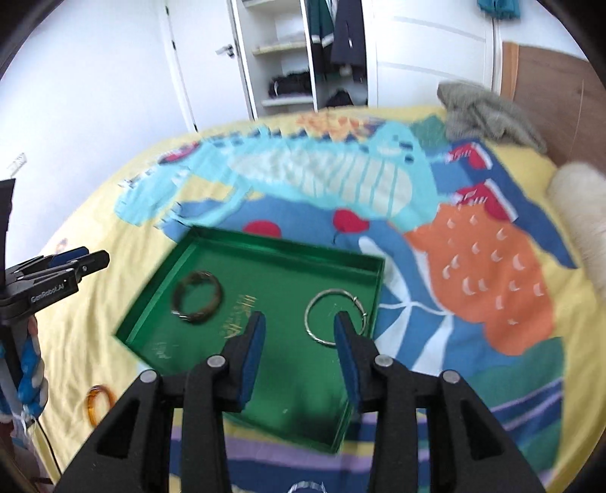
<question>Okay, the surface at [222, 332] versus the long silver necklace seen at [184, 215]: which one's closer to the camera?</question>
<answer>long silver necklace not visible</answer>
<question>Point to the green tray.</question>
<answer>[212, 246]</answer>
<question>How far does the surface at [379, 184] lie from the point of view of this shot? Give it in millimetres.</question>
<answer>401</answer>
